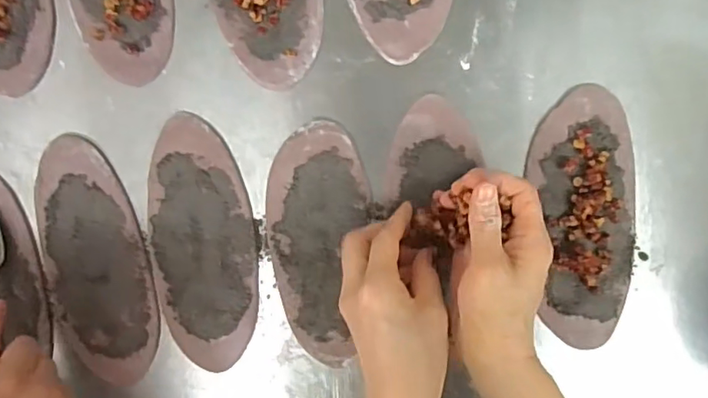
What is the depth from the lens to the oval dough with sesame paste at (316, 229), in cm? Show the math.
Opposite edges: (327, 119), (302, 347)
Real span parallel to the image plane ≈ 18.2 cm
Span in pixels = √((327 - 302)² + (347 - 119)²) = 229 px
Focal length ≈ 570 px
Depth = focal length × real span / span in pixels = 570 × 18.2 / 229 = 45.3 cm
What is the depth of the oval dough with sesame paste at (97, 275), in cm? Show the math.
Opposite edges: (73, 133), (119, 385)
Real span parallel to the image plane ≈ 20.7 cm
Span in pixels = √((119 - 73)² + (385 - 133)²) = 256 px
Depth = focal length × real span / span in pixels = 570 × 20.7 / 256 = 46.1 cm
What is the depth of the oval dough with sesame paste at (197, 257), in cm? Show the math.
Opposite edges: (201, 117), (201, 369)
Real span parallel to the image plane ≈ 19.9 cm
Span in pixels = 369 - 117 = 252 px
Depth = focal length × real span / span in pixels = 570 × 19.9 / 252 = 45.0 cm
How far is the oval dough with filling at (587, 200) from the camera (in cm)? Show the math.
Opposite edges: (577, 84), (582, 350)
Real span parallel to the image plane ≈ 20.6 cm
Span in pixels = √((582 - 577)² + (350 - 84)²) = 266 px
Depth = focal length × real span / span in pixels = 570 × 20.6 / 266 = 44.1 cm
